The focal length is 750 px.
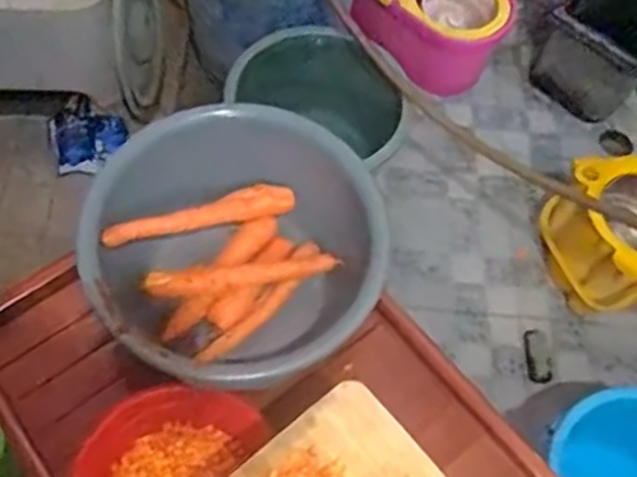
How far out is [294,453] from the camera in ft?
1.974

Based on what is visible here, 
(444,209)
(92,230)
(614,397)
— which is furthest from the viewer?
(444,209)

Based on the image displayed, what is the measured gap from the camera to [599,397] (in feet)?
3.865

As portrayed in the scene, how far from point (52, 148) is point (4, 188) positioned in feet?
0.430

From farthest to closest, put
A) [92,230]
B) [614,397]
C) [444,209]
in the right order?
[444,209]
[614,397]
[92,230]

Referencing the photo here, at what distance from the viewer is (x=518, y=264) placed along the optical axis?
1.621m

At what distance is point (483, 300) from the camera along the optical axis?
5.204 feet

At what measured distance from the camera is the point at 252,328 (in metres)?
0.848

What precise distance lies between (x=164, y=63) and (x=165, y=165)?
0.793m

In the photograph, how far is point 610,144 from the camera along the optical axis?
1780 millimetres

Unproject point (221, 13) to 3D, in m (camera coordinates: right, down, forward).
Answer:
(-0.198, -0.460, 1.507)

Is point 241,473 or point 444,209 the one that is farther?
point 444,209

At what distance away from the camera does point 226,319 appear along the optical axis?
841 millimetres

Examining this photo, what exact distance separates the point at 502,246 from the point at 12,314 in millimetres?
1092

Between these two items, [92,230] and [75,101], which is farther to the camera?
[75,101]

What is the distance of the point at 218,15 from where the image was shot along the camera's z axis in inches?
59.36

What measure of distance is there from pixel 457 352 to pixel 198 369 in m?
0.909

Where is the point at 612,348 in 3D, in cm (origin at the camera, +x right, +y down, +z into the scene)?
(57.0, 21.3, 151.0)

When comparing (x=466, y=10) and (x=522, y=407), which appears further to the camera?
(x=466, y=10)

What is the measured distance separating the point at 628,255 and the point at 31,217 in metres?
1.147

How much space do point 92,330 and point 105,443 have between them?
0.143 meters

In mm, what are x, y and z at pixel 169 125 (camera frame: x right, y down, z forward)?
(-163, -123, 809)

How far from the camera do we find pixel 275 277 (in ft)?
2.794
